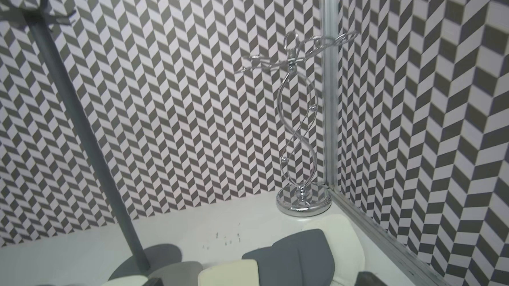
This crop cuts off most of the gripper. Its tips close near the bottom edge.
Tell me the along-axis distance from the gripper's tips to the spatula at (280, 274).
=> 12.9 centimeters in the pointing direction.
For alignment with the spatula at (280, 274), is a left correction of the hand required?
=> nope
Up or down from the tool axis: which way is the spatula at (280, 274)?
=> Go down.
